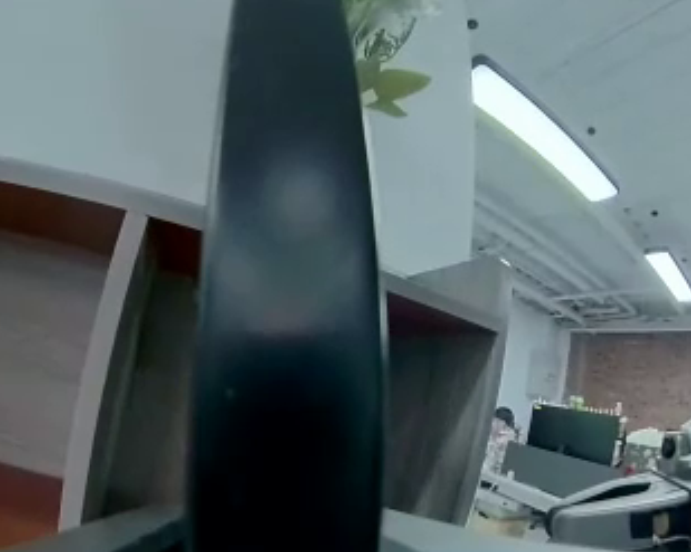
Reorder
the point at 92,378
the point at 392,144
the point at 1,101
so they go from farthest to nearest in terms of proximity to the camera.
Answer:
the point at 392,144
the point at 1,101
the point at 92,378

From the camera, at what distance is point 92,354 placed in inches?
4.97

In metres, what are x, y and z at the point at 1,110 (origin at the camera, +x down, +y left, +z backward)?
(-0.179, 0.312, -0.210)

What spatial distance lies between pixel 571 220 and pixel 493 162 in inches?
44.40

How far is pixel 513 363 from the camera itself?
4360 mm

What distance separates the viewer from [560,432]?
6.666ft

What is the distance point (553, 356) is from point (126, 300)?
5.901 m

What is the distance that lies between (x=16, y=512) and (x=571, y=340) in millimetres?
6494

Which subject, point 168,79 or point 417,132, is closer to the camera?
point 168,79

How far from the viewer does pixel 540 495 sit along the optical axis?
184.1 cm

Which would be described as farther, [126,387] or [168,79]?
[168,79]

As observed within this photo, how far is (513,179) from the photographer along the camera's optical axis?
266.8cm

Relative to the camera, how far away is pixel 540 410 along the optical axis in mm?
2223

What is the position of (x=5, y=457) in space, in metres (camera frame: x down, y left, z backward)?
(0.148, 0.284, -0.168)

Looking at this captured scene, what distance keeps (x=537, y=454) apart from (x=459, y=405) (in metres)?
2.425

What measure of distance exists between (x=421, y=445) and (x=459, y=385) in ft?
0.209

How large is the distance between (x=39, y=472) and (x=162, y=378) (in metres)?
0.146

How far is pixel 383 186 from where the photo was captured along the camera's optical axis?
39.8 cm

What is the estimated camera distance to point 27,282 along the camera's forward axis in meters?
0.208

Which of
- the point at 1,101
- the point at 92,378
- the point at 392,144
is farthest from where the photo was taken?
the point at 392,144

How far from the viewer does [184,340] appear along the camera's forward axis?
0.263 meters

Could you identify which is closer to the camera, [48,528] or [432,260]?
[48,528]

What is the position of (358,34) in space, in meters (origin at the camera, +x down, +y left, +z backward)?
(-0.196, -0.018, -0.256)
